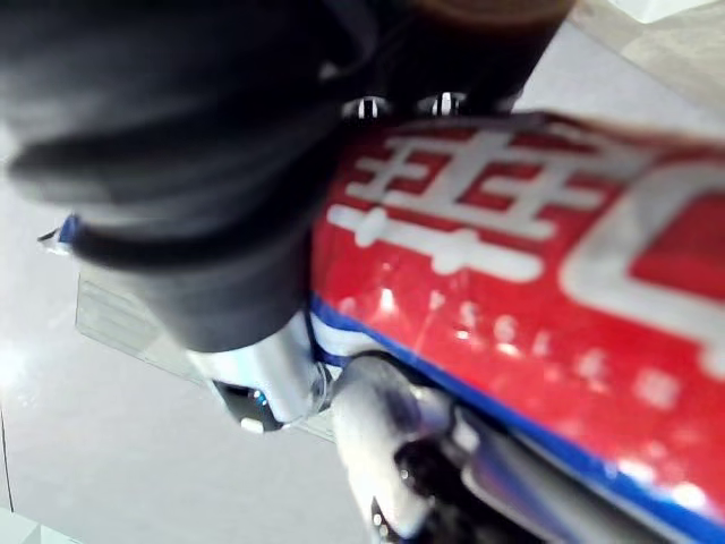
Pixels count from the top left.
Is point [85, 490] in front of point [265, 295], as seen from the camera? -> No.
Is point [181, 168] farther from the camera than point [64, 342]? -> No.
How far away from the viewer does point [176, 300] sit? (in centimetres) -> About 8.1 centimetres.
